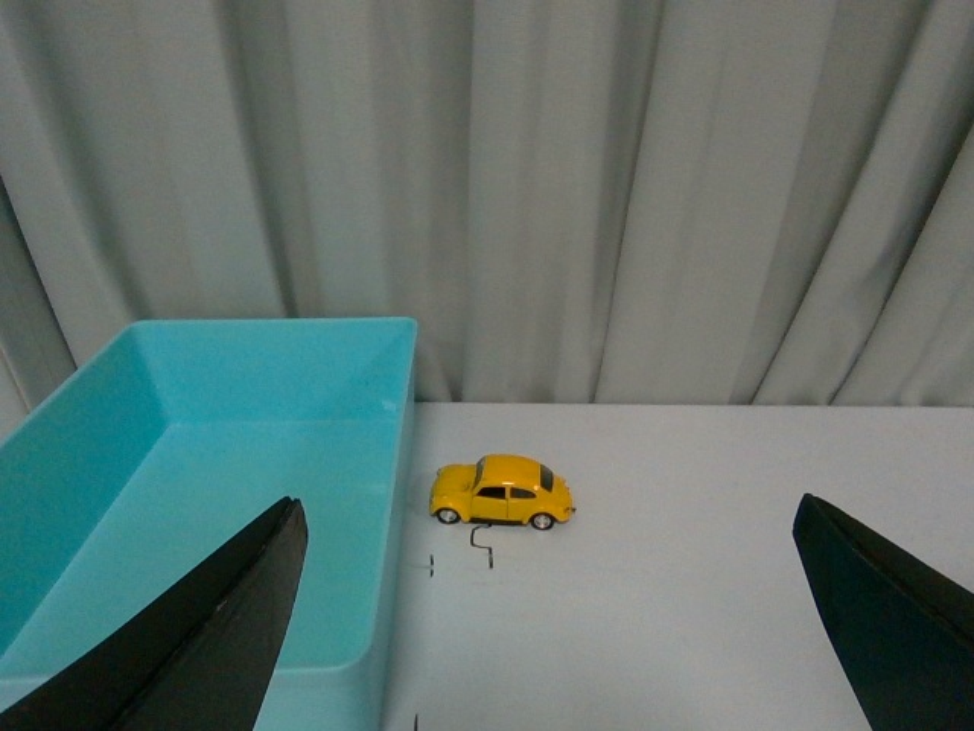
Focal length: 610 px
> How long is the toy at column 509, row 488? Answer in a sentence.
The longest measurement of the toy at column 509, row 488 is around 10.4 cm.
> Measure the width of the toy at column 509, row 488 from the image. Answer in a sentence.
The toy at column 509, row 488 is approximately 5.1 cm in width.
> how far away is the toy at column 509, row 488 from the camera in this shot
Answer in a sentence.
In this image, the depth of the toy at column 509, row 488 is roughly 43.6 cm.
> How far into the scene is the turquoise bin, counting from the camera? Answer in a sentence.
In this image, the depth of the turquoise bin is roughly 54.7 cm.
